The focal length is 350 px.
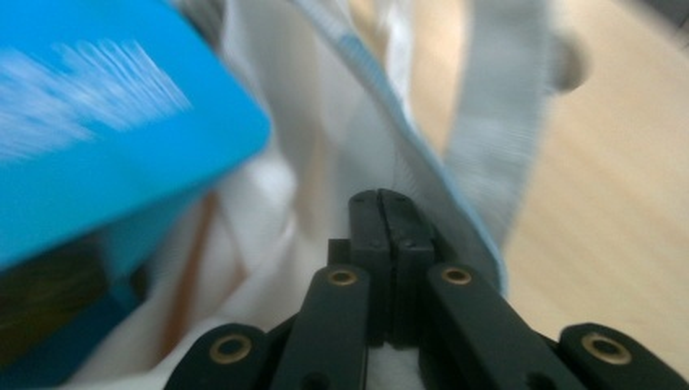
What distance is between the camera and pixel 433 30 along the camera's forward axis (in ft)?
0.688

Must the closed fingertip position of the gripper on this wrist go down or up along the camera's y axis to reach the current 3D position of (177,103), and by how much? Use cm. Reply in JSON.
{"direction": "up", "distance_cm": 2.8}

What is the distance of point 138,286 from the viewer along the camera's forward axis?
116 mm

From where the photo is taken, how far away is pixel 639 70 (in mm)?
229

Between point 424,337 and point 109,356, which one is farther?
point 109,356

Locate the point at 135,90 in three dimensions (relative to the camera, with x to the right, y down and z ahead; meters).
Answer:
(-0.043, -0.022, 0.072)

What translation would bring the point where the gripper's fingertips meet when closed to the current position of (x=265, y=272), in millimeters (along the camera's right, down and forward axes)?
(-37, 19, 15)

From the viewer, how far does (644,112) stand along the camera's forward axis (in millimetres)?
219

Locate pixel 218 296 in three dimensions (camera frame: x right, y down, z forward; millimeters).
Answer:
(-42, 34, 120)

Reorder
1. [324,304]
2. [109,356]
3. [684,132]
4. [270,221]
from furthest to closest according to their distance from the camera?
[684,132] → [270,221] → [109,356] → [324,304]

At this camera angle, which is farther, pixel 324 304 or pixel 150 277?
pixel 150 277

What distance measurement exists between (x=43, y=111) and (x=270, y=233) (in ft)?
0.272

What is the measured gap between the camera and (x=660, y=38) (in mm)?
244

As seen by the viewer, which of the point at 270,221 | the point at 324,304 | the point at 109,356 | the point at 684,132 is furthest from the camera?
the point at 684,132

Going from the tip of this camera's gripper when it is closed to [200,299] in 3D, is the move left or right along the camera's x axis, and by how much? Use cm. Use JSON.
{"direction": "left", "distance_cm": 5.7}

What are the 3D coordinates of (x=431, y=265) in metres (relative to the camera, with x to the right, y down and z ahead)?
(0.019, 0.015, 0.075)

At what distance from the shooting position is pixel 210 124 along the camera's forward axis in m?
0.076

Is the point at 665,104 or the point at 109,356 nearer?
the point at 109,356

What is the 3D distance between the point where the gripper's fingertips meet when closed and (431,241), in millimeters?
32

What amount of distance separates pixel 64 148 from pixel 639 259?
0.802 feet

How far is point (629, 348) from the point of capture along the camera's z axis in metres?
0.055

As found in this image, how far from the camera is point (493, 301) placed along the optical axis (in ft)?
0.202

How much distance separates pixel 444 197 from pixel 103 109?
0.079 meters

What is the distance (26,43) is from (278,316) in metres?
0.099

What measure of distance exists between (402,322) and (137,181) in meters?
0.060

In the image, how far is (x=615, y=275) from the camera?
180mm

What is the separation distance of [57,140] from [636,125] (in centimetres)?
27.8
